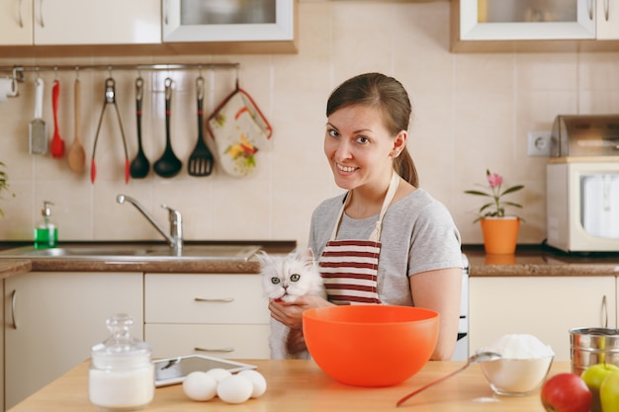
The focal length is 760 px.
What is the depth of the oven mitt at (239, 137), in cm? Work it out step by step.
Opposite edges: (267, 120), (221, 166)
Real span across the view ~ 26.2 cm
Span in pixels = sqrt((267 - 221)**2 + (166 - 120)**2) = 65 px
Distance from the camera = focal length * real span / span in pixels = 760 * 26.2 / 65 = 306.3 cm
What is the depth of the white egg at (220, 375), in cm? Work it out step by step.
Opposite edges: (207, 373), (231, 373)
Real span across the view ~ 3.8 cm
Span in pixels = 231 - 207 = 24 px
Distance from the camera = focal length * real span / span in pixels = 760 * 3.8 / 24 = 120.3 cm
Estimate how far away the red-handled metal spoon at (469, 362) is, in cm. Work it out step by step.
Opposite edges: (396, 403), (500, 354)
Real span across the view ~ 17.1 cm
Span in pixels = sqrt((500 - 396)**2 + (403 - 354)**2) = 115 px
Distance from the camera = focal length * real span / span in pixels = 760 * 17.1 / 115 = 113.0 cm
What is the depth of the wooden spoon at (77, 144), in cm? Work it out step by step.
Opposite edges: (76, 78), (76, 173)
Real span across the view ~ 39.3 cm
Span in pixels = 173 - 78 = 95 px
Distance from the camera = focal length * real span / span in pixels = 760 * 39.3 / 95 = 314.4 cm
